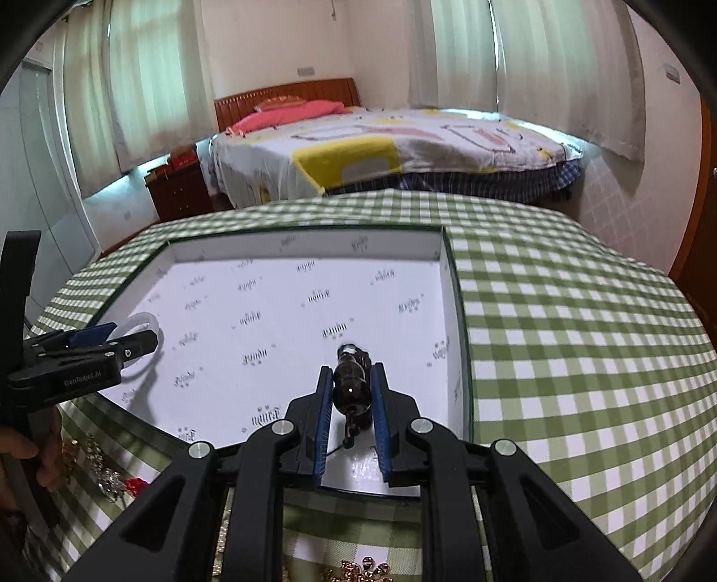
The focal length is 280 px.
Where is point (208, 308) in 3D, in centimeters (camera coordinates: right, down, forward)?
(-13.0, 0.0, 23.0)

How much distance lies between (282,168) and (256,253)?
27.6cm

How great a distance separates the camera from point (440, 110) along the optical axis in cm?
144.2

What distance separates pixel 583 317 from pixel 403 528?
216mm

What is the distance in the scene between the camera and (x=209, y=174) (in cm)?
189.7

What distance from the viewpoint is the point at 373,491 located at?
0.367 ft

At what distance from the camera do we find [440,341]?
0.577 ft

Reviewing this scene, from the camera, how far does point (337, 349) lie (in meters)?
0.182

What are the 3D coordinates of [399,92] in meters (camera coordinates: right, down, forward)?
(0.411, -1.805, 1.758)

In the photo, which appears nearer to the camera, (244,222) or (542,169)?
(244,222)

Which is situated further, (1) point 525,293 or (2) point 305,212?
(2) point 305,212

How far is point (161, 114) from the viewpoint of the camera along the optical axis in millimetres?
1399

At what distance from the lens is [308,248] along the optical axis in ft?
0.866

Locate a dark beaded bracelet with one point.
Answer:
(352,384)

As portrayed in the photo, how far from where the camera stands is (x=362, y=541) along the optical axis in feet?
0.308

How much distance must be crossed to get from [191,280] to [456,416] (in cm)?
28.7

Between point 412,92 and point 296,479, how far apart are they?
2.284 meters

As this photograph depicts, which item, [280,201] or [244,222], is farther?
[280,201]
